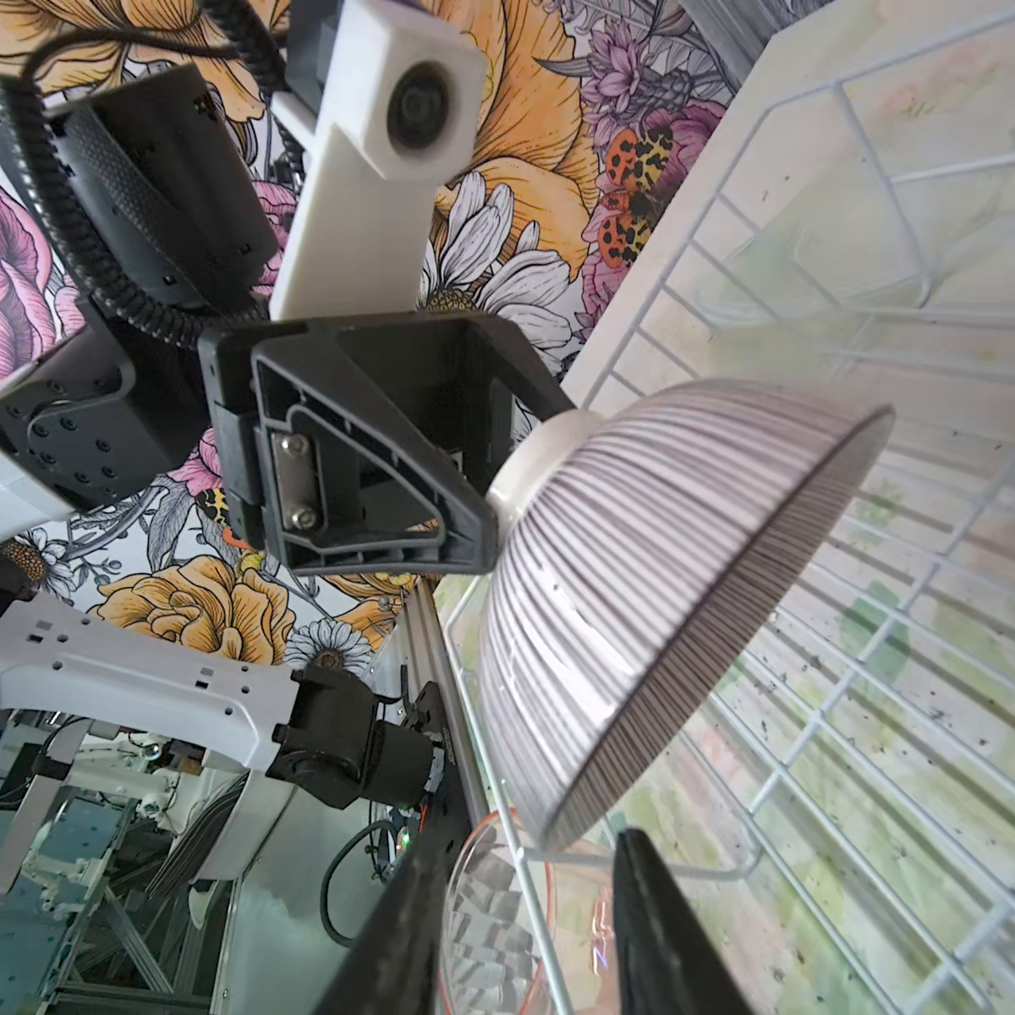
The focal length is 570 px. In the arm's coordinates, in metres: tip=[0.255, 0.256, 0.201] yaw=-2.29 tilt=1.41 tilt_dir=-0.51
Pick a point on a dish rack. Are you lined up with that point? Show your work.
Dish rack: at (1001, 787)
Spot straight below the gripper: (546, 871)
Gap right in the image: about 0.033 m
Gap up in the image: about 0.054 m
Image right, in the arm's axes = (cos(yaw), sin(yaw)) = (cos(-2.29), sin(-2.29)) = (-0.659, -0.752)
Image up, in the arm's axes = (-sin(yaw), cos(yaw)) = (0.752, -0.659)
Move = gap right * image right + gap up * image up = 0.033 * (-0.659, -0.752) + 0.054 * (0.752, -0.659) = (0.019, -0.060) m
New position = tip + move = (0.255, 0.256) + (0.019, -0.060) = (0.274, 0.196) m
Distance to move = sqrt(0.019^2 + (-0.060)^2) = 0.063 m
Lined up (within 0.02 m)? 0.063 >= 0.02, so no
